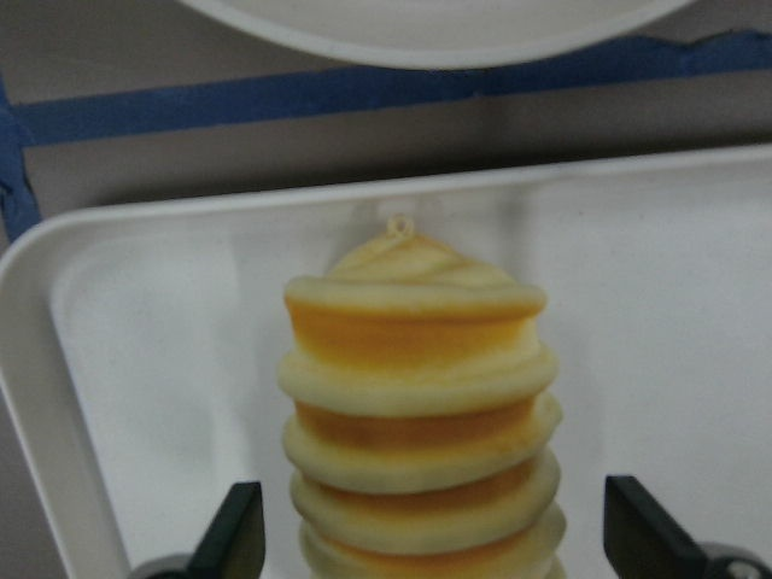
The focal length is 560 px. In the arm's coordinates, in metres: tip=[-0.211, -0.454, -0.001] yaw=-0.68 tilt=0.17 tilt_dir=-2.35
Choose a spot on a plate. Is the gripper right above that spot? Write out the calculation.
Plate: pixel (387, 33)
Spot straight below the gripper: (430, 487)
Gap right in the picture ~ -0.010 m
Gap up in the picture ~ 0.119 m
Picture right, in the arm's axes = (cos(yaw), sin(yaw)) = (cos(-0.68), sin(-0.68)) = (0.778, -0.629)
Picture up, in the arm's axes = (-sin(yaw), cos(yaw)) = (0.629, 0.778)
Move = gap right * picture right + gap up * picture up = -0.010 * (0.778, -0.629) + 0.119 * (0.629, 0.778) = (0.067, 0.099) m
Target = tip + move = (-0.211, -0.454) + (0.067, 0.099) = (-0.144, -0.355) m
Length of the move = sqrt(0.067**2 + 0.099**2) = 0.120 m
Lined up (within 0.02 m)? 0.120 >= 0.02, so no
